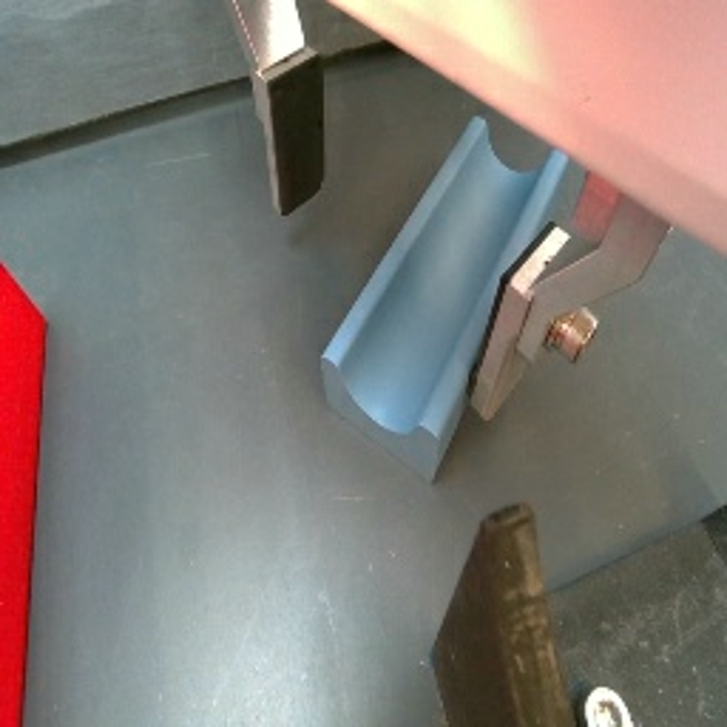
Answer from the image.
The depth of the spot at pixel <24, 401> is 14.4 centimetres.
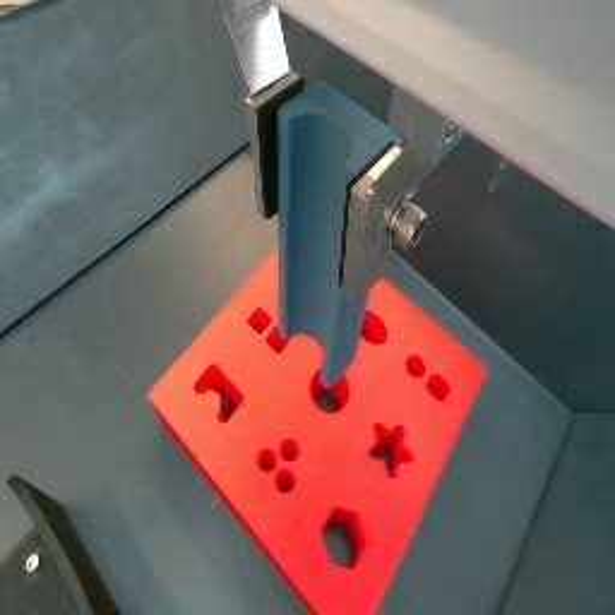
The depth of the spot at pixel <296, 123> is 13.0 centimetres.
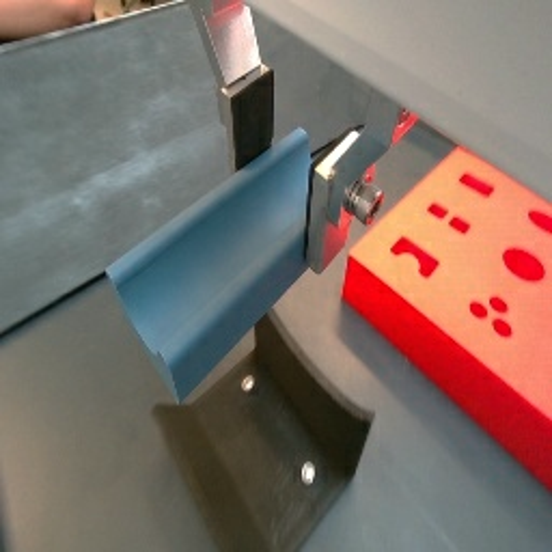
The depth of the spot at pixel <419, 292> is 29.8 centimetres.
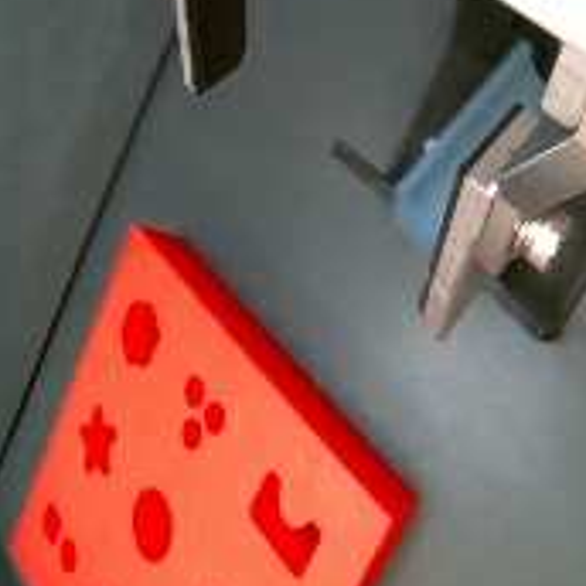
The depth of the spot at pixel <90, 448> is 39.0 centimetres.
